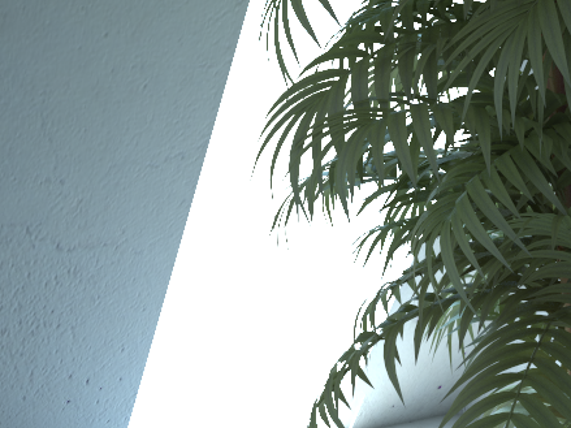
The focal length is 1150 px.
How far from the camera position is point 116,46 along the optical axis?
206 cm

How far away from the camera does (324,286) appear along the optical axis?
3.27 metres

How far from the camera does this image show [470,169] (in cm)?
111

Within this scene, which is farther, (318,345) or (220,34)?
(318,345)

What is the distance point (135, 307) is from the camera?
8.39ft

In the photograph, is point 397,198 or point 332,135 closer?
point 332,135

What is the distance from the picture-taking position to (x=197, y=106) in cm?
223

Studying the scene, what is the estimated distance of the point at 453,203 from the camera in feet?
3.60

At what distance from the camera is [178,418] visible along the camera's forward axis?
3.37m

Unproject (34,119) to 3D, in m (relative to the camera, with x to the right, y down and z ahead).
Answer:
(-0.45, -0.17, 2.09)

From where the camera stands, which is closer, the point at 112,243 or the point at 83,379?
the point at 112,243

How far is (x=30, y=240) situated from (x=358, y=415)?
1320 millimetres

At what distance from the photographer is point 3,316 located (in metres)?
2.40

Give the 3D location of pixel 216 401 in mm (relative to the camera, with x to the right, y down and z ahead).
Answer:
(-209, 570, 3503)

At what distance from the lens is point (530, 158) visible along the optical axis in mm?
1079

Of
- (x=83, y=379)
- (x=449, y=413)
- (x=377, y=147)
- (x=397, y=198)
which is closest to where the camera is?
(x=377, y=147)

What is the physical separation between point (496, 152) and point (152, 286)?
4.73 ft

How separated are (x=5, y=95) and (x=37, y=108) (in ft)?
0.22

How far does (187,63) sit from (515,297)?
1.09 meters

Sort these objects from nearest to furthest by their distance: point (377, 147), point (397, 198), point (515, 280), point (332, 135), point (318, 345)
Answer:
point (377, 147), point (332, 135), point (515, 280), point (397, 198), point (318, 345)

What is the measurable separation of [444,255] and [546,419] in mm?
177

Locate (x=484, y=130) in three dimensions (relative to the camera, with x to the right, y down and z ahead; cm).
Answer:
(18, -7, 101)

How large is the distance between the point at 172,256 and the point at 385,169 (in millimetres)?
1147
